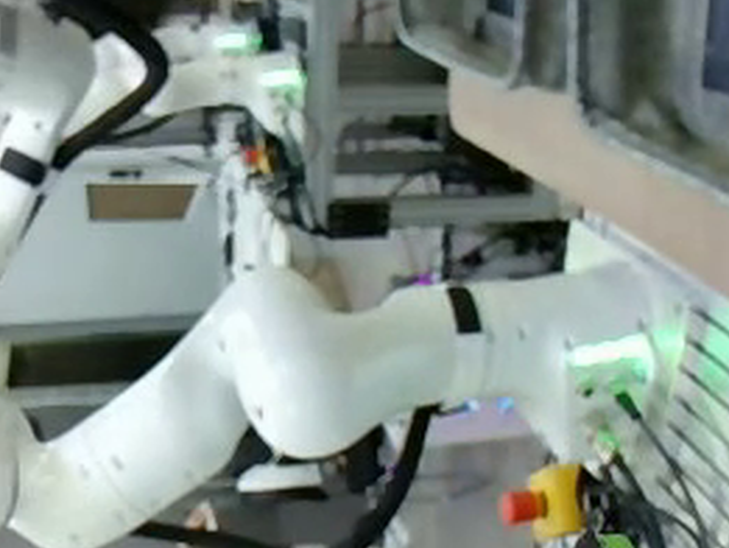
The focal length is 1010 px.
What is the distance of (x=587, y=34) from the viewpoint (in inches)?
23.93

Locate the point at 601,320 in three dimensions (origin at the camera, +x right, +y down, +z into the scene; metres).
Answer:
(0.225, 0.042, 0.948)

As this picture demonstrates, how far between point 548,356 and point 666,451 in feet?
0.462

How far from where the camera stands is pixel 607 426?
95.3 cm

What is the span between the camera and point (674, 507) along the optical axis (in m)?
0.919

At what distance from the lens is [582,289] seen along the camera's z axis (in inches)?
38.28

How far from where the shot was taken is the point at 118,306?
5.384 metres

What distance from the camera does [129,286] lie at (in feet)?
17.577

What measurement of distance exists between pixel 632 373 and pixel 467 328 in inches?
6.56

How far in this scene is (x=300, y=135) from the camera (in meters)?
2.333

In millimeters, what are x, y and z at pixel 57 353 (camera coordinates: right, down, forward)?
(-1684, 435, 5428)

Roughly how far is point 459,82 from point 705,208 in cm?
45.8

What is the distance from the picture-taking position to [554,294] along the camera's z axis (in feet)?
3.154

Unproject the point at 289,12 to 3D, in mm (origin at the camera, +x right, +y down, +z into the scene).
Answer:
(-173, -627, 2395)

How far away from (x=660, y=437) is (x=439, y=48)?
413 mm

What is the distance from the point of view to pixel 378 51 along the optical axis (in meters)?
2.381

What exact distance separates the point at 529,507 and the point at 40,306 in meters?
4.634
